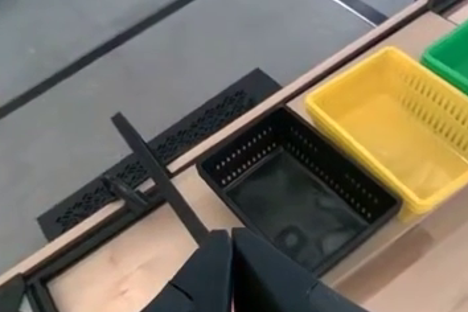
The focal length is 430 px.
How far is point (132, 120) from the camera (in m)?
1.75
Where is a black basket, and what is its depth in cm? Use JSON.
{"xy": [296, 189], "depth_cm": 45.4}
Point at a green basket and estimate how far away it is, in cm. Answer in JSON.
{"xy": [464, 58], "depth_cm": 47.0}
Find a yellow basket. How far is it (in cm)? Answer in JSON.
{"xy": [419, 134], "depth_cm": 44.6}
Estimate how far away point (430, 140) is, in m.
0.44
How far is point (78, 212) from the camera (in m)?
0.89
